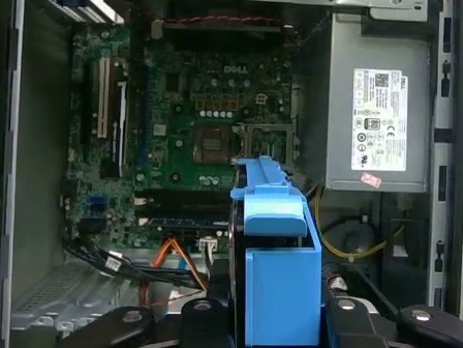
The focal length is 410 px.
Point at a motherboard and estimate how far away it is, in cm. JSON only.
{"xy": [165, 115], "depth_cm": 45.2}
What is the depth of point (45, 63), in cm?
37.8
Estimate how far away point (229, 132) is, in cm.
45.1
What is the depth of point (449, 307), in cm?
30.2
